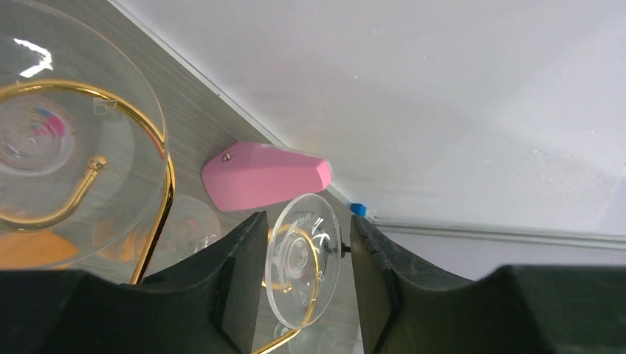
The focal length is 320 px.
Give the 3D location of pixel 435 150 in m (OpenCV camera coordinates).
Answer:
(0.233, -0.051, 0.606)

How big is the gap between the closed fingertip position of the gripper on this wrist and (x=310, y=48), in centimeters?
34.2

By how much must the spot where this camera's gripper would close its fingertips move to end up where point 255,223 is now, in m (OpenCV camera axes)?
(-0.019, -0.001, -0.028)

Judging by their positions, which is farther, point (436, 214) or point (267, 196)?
point (436, 214)

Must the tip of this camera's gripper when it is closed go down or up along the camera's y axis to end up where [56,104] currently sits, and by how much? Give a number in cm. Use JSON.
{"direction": "up", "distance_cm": 3.9}

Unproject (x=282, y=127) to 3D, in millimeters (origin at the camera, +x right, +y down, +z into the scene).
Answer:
(-62, -102, 644)

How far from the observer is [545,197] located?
0.676m

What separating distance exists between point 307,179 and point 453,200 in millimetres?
504

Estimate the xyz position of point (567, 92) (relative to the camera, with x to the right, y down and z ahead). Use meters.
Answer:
(0.332, -0.111, 0.411)

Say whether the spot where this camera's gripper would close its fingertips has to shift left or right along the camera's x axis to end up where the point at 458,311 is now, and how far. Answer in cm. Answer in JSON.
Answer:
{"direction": "right", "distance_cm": 2.3}

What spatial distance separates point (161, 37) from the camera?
462mm

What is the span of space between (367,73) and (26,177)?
42.9 cm

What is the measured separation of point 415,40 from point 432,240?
0.771 metres

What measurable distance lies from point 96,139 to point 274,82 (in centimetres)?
44.5

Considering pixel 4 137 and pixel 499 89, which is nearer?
pixel 4 137

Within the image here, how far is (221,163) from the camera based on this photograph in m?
0.507

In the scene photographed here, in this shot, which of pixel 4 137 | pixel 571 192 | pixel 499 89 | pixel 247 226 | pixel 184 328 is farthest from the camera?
pixel 571 192

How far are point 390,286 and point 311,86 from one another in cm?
47.1

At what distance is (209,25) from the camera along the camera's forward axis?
0.429m

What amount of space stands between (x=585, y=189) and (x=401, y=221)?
50.5 cm

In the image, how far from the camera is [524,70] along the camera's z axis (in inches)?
15.49

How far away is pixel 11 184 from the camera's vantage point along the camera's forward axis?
0.080 m

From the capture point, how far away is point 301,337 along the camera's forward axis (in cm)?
73.2

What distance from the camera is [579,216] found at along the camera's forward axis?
72.2cm

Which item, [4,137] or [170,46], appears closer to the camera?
[4,137]

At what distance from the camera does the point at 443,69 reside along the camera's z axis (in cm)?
41.9

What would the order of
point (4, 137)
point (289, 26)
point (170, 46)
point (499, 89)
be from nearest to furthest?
point (4, 137) → point (289, 26) → point (499, 89) → point (170, 46)
